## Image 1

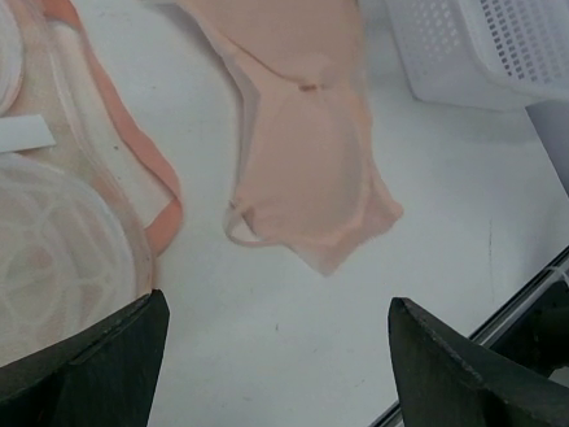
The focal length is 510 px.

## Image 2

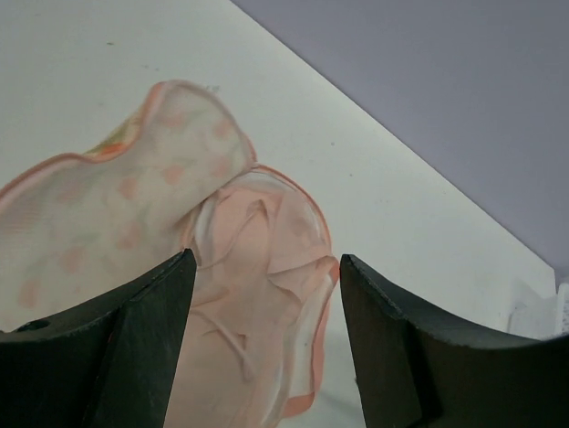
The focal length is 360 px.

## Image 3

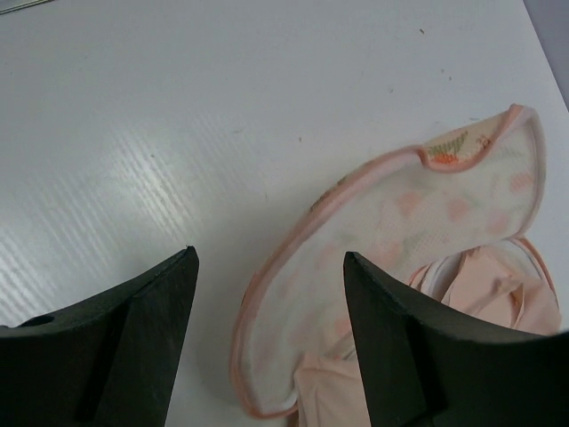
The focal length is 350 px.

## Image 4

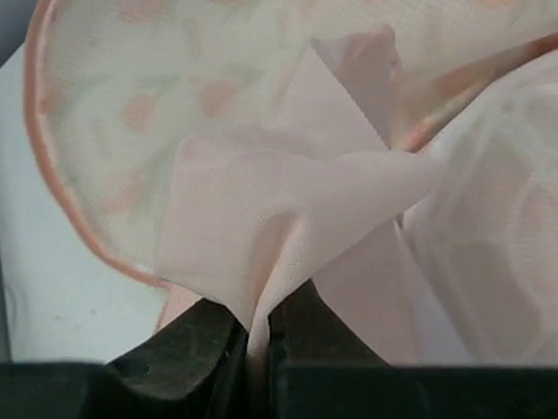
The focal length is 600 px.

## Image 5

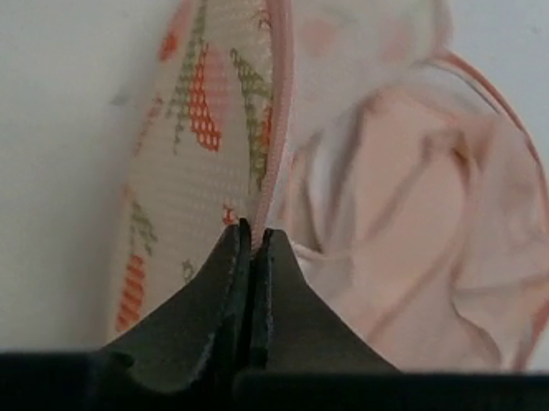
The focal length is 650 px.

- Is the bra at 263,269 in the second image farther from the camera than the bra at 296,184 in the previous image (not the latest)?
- yes
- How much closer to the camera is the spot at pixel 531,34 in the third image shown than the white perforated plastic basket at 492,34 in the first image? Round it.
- 28cm
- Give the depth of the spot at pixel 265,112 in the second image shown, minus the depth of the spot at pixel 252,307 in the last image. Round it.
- 42cm
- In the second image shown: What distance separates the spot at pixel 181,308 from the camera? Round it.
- approximately 13cm
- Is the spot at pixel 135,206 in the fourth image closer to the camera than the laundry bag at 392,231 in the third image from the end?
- no
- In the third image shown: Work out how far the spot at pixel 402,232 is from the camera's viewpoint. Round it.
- approximately 26cm
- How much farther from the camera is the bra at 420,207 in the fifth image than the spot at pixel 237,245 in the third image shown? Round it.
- 7cm
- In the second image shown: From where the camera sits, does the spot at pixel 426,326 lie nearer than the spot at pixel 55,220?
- yes
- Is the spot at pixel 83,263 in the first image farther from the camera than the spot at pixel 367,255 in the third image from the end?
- yes
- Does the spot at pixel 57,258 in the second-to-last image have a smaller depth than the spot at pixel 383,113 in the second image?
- yes
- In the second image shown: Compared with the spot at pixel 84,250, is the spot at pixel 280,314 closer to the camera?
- no
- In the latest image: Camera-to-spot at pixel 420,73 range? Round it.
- approximately 35cm
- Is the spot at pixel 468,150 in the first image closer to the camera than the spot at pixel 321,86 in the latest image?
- no
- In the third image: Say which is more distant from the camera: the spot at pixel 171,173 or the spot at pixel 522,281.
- the spot at pixel 522,281
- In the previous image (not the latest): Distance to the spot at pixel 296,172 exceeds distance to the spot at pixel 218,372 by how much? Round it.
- approximately 4cm
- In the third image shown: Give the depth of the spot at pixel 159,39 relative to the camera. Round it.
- approximately 24cm
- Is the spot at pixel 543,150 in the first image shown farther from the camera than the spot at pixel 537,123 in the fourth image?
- yes
